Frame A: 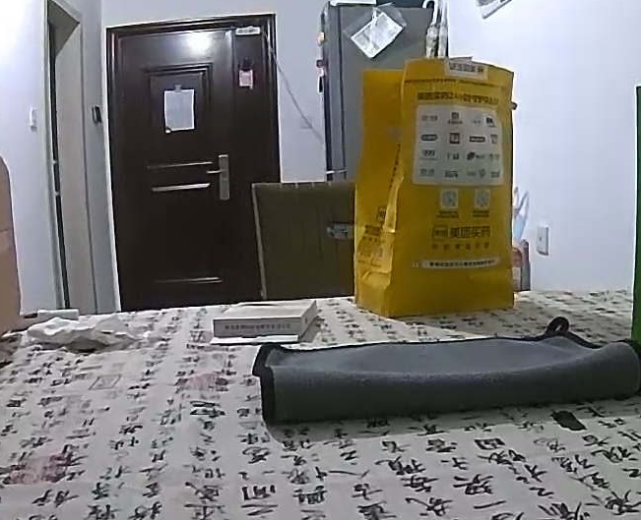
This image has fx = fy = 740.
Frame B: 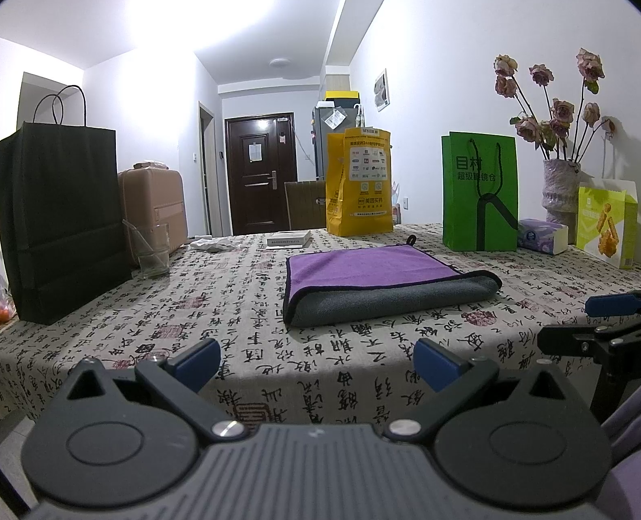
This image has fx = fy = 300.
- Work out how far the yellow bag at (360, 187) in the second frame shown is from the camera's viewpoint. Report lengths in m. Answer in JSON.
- {"answer_m": 0.81}
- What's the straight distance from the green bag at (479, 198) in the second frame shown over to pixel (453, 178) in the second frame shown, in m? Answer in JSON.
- {"answer_m": 0.07}
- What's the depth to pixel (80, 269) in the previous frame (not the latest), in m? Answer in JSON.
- {"answer_m": 4.26}
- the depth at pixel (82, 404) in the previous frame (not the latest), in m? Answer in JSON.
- {"answer_m": 0.56}
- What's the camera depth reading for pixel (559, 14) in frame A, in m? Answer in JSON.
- {"answer_m": 2.06}
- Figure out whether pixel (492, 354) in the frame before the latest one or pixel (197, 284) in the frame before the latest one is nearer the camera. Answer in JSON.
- {"answer": "pixel (492, 354) in the frame before the latest one"}
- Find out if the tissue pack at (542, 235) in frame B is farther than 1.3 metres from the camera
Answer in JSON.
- {"answer": false}
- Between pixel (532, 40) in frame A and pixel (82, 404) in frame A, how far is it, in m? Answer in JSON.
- {"answer_m": 2.14}
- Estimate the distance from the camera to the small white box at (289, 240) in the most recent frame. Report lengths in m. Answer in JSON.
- {"answer_m": 0.76}
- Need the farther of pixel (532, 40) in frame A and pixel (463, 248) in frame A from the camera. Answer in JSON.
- {"answer": "pixel (532, 40) in frame A"}
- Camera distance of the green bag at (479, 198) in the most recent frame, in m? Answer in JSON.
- {"answer_m": 0.60}
